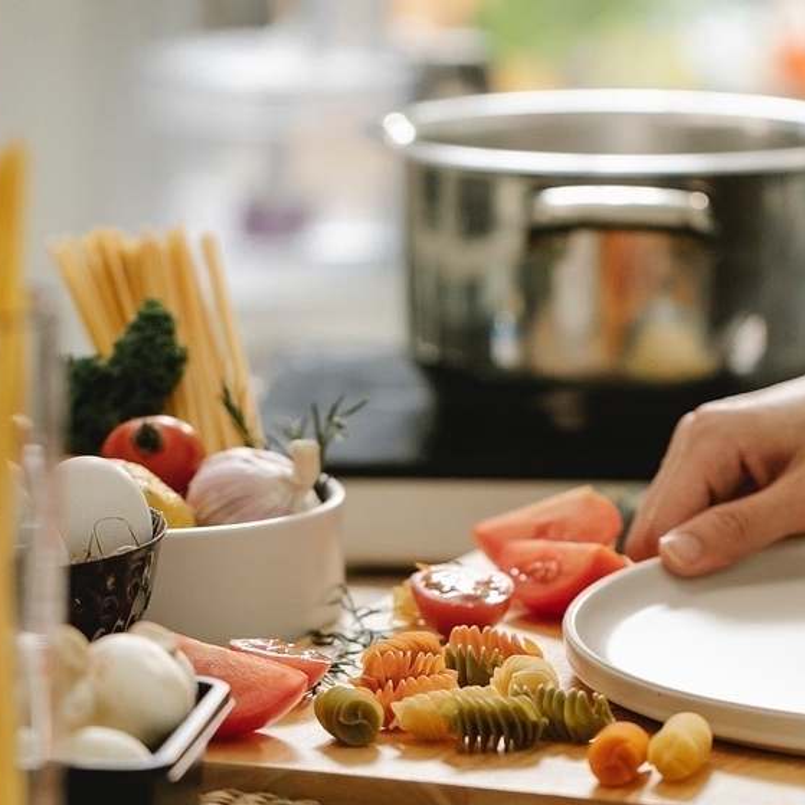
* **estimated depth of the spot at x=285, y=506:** 44.8in.
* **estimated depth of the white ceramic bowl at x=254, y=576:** 44.2in.
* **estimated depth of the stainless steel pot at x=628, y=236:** 50.7in.
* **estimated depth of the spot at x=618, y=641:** 43.5in.
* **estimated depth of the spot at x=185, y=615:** 43.9in.
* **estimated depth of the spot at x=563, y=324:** 51.6in.
